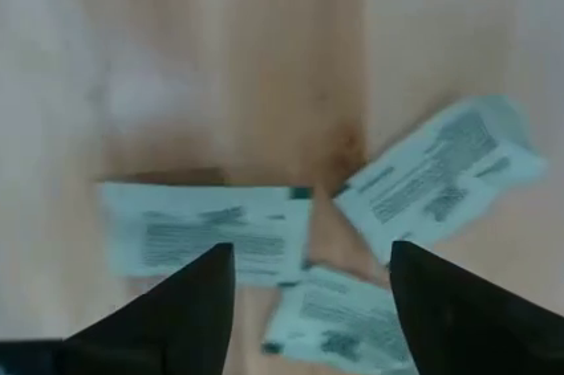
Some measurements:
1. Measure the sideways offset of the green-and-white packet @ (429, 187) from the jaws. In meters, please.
right by 0.04
